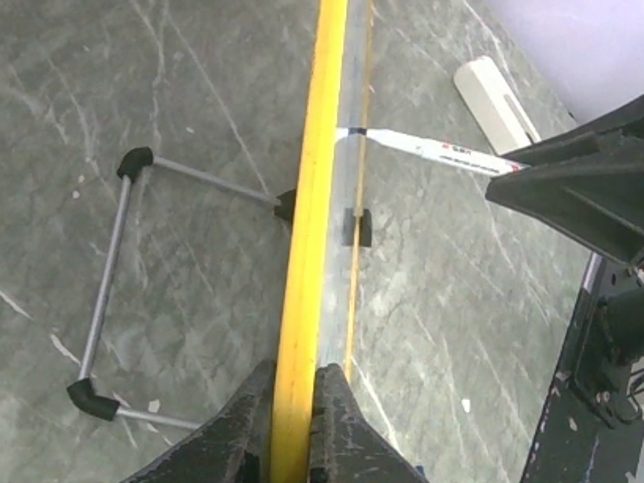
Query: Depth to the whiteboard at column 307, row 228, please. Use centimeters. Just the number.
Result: 12.6
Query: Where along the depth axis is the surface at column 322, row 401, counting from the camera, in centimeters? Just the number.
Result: 11.5
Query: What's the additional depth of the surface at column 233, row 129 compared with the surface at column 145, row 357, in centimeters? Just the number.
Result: 10.0
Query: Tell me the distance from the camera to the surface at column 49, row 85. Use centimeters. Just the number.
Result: 38.4
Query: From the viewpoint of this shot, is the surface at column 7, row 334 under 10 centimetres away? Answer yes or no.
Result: no
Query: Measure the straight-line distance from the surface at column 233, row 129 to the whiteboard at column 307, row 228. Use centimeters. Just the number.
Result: 34.2
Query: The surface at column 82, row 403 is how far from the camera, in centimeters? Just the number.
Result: 32.3
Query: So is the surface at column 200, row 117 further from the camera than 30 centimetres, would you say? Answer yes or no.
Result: yes
